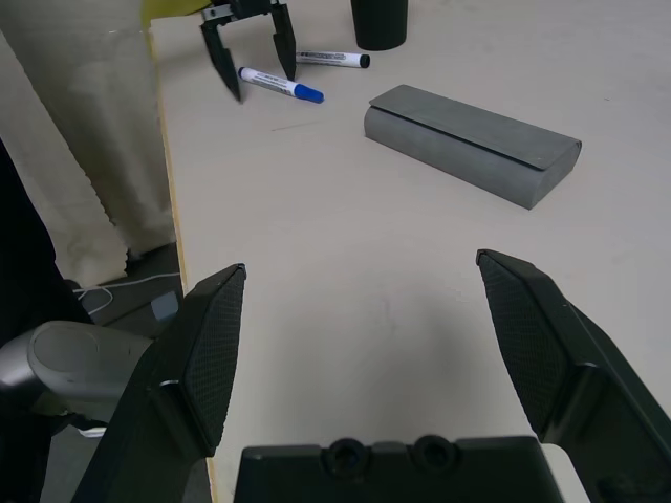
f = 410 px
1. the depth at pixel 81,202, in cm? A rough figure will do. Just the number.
112
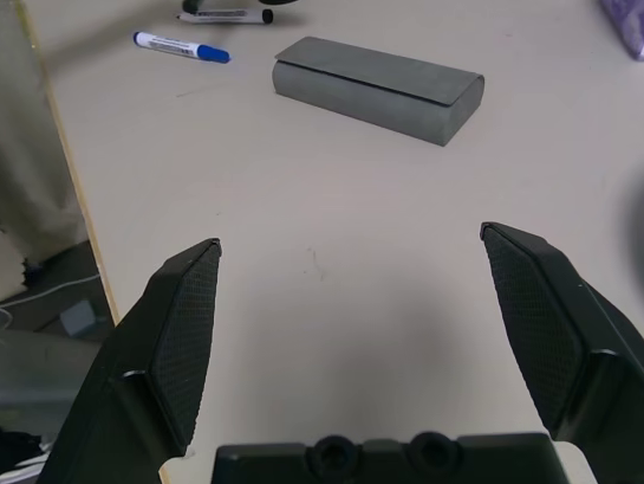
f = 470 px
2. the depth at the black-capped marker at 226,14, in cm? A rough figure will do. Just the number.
47
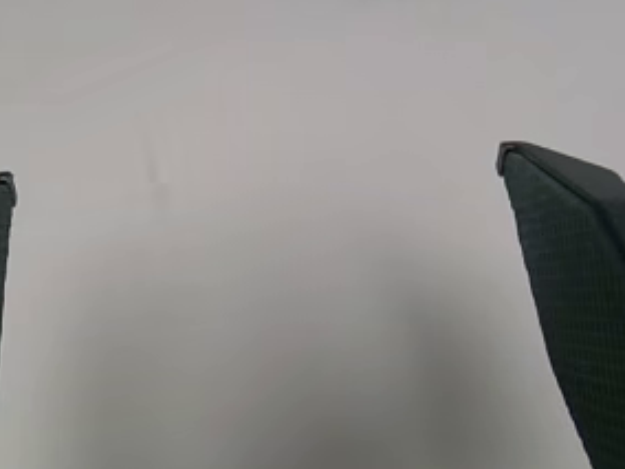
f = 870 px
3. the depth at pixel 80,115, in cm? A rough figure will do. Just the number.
28
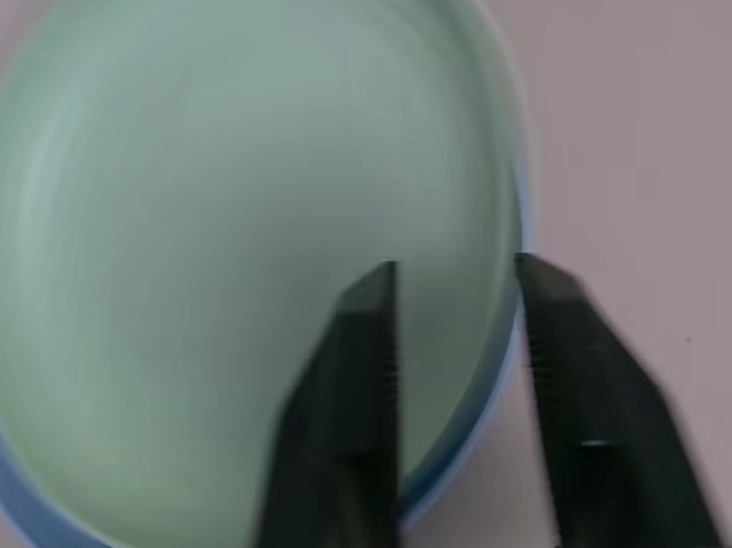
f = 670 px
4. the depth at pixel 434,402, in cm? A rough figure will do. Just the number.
18
